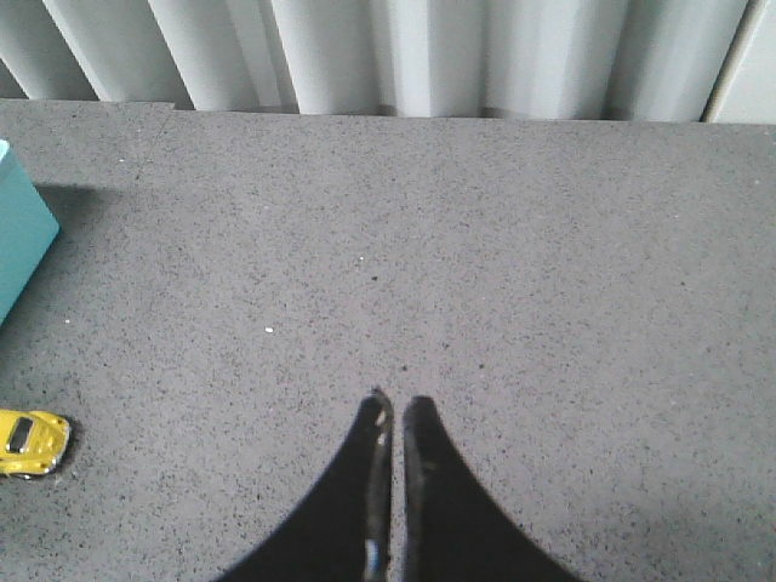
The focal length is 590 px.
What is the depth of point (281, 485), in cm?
41.8
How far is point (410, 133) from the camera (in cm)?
62.0
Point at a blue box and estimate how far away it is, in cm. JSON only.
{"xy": [28, 223], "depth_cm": 53.5}
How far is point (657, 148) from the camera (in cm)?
57.3
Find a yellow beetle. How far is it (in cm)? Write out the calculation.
Location: (33, 437)
Edges: (35, 411), (35, 475)
Size in the image = 475 - 411 = 64 px
Actual size ~ 4.6 cm
Distance from the camera = focal length * actual size / size in the image = 590 * 4.6 / 64 = 42.4 cm
